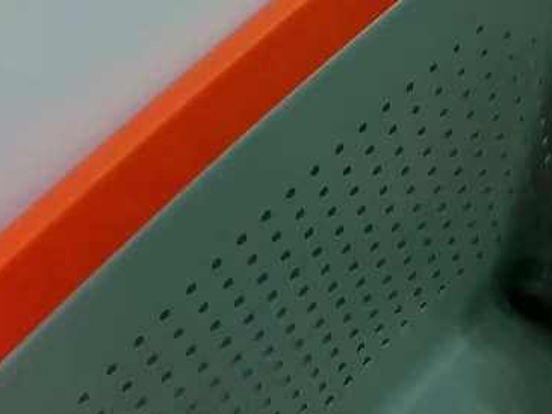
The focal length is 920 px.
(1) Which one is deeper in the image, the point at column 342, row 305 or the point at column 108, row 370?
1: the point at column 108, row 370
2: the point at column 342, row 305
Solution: 2
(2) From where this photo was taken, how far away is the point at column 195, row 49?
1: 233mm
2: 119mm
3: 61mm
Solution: 1
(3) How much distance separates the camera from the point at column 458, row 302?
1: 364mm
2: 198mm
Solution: 1
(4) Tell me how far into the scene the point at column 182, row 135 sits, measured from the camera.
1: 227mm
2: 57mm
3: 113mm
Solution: 1
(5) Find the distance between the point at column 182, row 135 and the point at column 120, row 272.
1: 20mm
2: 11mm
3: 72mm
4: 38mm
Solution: 4
